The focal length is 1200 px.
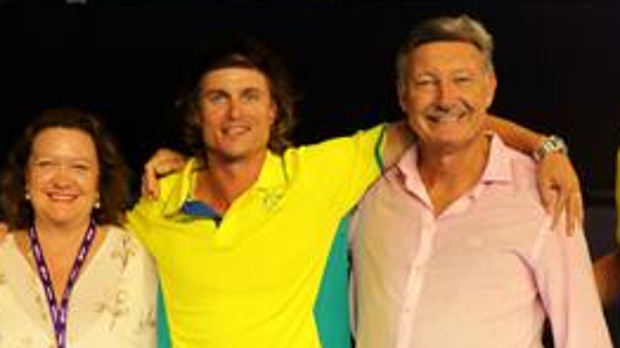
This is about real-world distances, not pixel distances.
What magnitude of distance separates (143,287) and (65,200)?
8.9 inches

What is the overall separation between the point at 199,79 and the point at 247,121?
0.13m

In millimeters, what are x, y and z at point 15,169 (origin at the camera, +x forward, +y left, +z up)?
(2406, 588, 8)

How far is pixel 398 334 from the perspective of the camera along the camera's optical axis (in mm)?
2201

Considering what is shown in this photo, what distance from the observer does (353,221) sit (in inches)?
93.4

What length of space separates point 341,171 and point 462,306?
0.39 meters

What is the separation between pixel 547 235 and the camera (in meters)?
2.20

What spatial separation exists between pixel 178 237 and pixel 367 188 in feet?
1.27

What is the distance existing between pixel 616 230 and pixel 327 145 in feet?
2.09

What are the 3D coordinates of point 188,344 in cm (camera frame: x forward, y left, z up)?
(228, 23, -33)

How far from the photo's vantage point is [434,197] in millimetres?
2266

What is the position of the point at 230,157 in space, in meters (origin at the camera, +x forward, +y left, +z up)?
(2.30, 0.15, 0.03)

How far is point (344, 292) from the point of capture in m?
2.34

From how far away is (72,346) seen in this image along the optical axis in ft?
7.48

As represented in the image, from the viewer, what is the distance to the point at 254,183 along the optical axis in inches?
91.9

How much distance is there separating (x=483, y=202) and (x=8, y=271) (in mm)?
930

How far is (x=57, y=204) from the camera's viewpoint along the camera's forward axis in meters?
2.30

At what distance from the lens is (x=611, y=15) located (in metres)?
4.47
